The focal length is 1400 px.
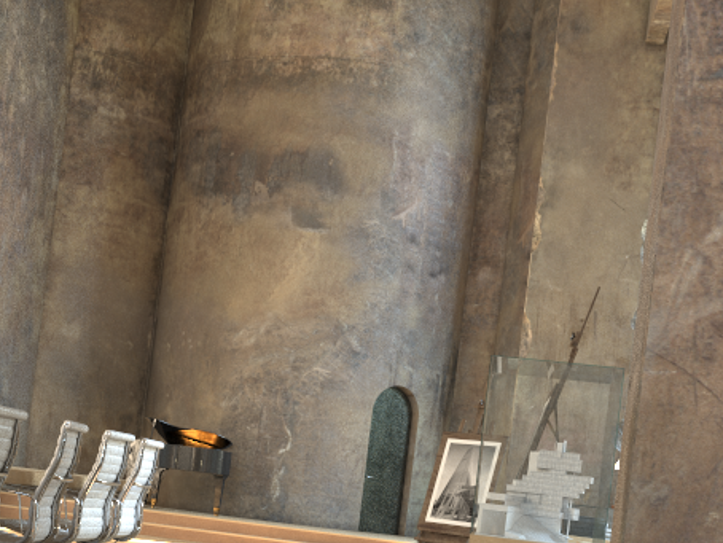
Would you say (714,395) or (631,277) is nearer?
(714,395)

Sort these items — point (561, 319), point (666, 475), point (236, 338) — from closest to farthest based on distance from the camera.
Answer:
point (666, 475)
point (561, 319)
point (236, 338)

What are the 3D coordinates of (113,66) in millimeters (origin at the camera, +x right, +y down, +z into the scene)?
(-3967, -3259, 22740)

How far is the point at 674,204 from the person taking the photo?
24.3 ft

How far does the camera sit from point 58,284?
2195cm

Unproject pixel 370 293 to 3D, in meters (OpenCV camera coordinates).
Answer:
(0.13, 0.35, 21.40)

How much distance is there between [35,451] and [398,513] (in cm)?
578

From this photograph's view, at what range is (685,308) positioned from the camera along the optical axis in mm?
7324

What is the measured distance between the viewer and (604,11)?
1482 centimetres

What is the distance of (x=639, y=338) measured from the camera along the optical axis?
765 centimetres

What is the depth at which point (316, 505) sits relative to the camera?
817 inches

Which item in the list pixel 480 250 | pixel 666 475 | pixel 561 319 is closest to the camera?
pixel 666 475

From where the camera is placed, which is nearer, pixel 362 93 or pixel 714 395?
pixel 714 395

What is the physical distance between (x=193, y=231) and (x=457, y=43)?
5.03m

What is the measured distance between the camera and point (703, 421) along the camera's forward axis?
7215mm

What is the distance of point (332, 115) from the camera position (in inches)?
853

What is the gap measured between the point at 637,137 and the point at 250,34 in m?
9.20

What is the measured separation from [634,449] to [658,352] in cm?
51

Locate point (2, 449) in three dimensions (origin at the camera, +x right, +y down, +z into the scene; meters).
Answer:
(-1.49, 0.73, 5.70)

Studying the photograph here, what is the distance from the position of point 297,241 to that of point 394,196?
165cm

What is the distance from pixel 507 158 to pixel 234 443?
6498 millimetres

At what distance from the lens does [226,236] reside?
21.8m

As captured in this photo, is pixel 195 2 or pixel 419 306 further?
pixel 195 2
